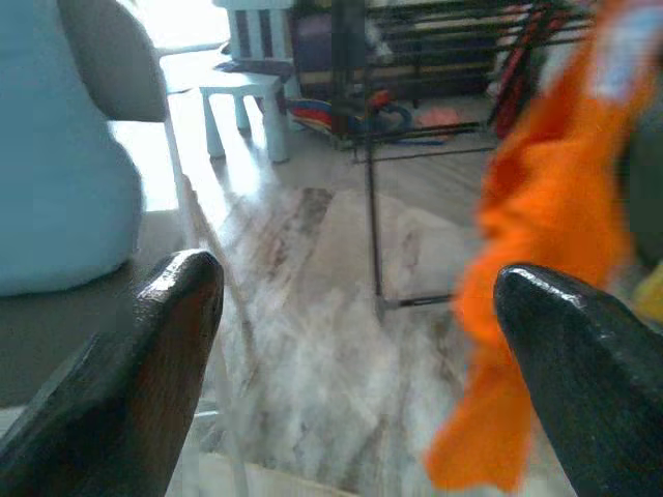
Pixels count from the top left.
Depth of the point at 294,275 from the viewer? 113.0 centimetres
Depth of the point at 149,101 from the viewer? 55.6 centimetres
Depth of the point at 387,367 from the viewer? 91.9 centimetres
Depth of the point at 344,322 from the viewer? 101.0 centimetres
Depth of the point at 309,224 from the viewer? 128.6 centimetres
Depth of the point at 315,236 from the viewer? 124.5 centimetres
